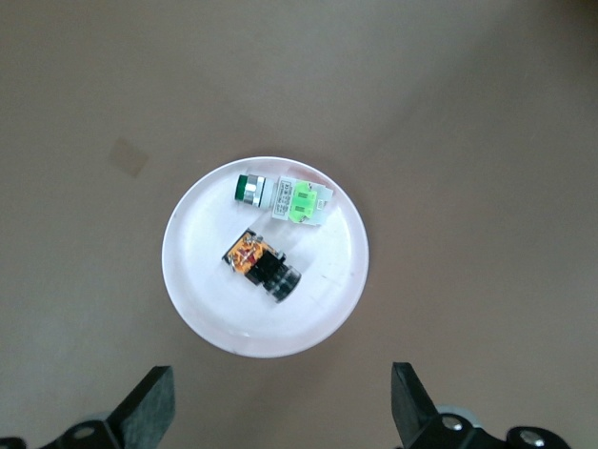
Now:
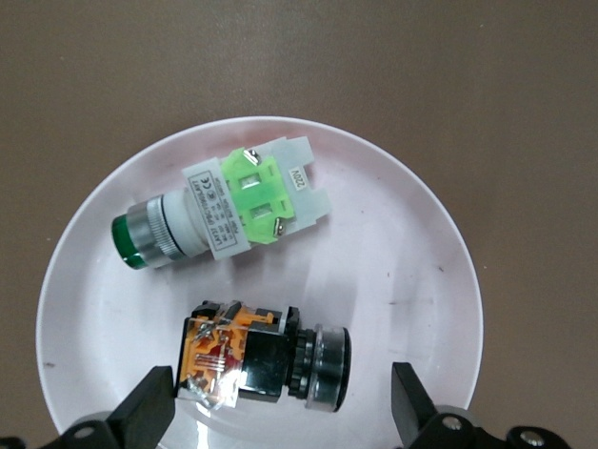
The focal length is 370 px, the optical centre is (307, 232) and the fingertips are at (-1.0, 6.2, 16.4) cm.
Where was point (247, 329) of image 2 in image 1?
[265, 249]
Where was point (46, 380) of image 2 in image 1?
[171, 221]
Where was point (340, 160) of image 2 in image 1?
[339, 206]
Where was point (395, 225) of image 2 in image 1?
[345, 245]
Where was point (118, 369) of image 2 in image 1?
[193, 234]
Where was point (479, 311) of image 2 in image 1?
[356, 299]
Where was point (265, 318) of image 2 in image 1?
[272, 250]
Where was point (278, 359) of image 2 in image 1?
[269, 269]
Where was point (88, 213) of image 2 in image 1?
[229, 166]
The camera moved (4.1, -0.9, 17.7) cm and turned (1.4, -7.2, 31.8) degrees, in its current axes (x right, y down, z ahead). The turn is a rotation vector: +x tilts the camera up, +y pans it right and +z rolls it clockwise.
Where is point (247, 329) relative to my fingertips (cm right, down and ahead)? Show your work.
Match in image 1: (265, 249)
Lens distortion: small
With the camera's turn undone = (265, 249) rotated by (-1.4, 7.2, -31.8) degrees = (327, 265)
Disparity in x = 327 - 247 = 80 px
Pixels from centre = 327 - 307 = 20 px
Depth = (focal length × move right - pixels from centre × move ahead) / disparity = (370 × 4.1 - 20 × 17.7) / 80 = (1517 - 354) / 80 = 1163 / 80 = 14.5 cm
Right of the camera = (x - centre x) × depth / focal length = (247 - 307) × 14.5 / 370 = -2.4 cm
Down from the camera = (y - centre y) × depth / focal length = (329 - 232) × 14.5 / 370 = 3.8 cm
From the fingertips = (right, down, depth) - fingertips = (-2.4, 3.8, 14.5) - (-1.0, 6.2, 16.4) = (-1.4, -2.4, -1.9) cm
Between the fingers? no
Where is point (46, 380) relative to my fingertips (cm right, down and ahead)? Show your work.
Match in image 1: (171, 221)
Lens distortion: small
With the camera's turn undone = (171, 221) rotated by (-1.4, 7.2, -31.8) degrees = (236, 288)
Disparity in x = 236 - 46 = 190 px
Pixels from centre = 236 - 307 = -71 px
Depth = (focal length × move right - pixels from centre × move ahead) / disparity = (370 × 4.1 - (-71) × 17.7) / 190 = (1517 - (-1256.7)) / 190 = 2773.7 / 190 = 14.6 cm
Right of the camera = (x - centre x) × depth / focal length = (46 - 307) × 14.6 / 370 = -10.3 cm
Down from the camera = (y - centre y) × depth / focal length = (380 - 232) × 14.6 / 370 = 5.8 cm
From the fingertips = (right, down, depth) - fingertips = (-10.3, 5.8, 14.6) - (-1.0, 6.2, 16.4) = (-9.3, -0.4, -1.8) cm
Between the fingers? no
